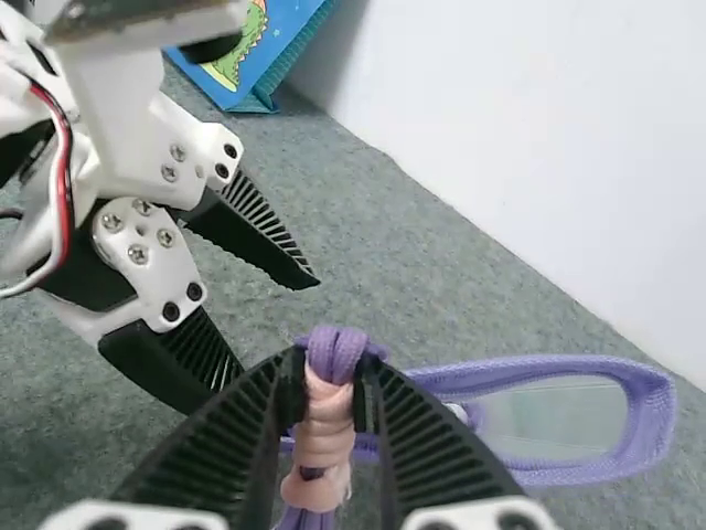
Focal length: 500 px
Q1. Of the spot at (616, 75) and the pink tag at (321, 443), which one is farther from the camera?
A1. spot at (616, 75)

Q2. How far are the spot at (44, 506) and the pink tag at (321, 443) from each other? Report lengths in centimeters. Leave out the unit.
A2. 20.6

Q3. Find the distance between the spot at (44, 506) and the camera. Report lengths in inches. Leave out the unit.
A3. 9.6

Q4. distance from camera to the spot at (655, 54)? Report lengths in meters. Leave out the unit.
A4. 0.439

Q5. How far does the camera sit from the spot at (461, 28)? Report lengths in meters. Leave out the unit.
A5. 0.535

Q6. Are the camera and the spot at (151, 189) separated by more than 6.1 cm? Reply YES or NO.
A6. YES

